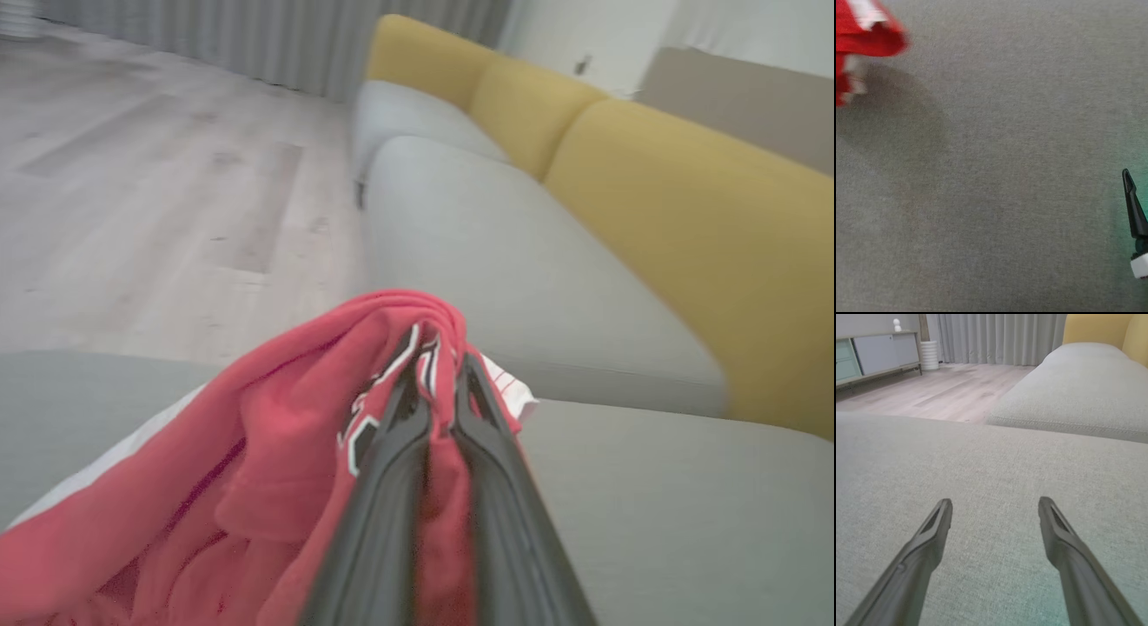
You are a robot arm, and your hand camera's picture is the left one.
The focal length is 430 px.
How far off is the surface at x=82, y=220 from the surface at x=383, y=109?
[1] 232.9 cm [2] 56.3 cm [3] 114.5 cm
3
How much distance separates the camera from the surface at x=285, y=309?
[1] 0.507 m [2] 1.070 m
2
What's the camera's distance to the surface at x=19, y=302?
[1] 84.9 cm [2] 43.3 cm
1
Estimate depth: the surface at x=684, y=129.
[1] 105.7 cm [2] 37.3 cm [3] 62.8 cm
1
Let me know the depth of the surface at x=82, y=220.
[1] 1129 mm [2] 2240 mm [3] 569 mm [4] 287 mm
1
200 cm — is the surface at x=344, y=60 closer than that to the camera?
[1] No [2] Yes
1
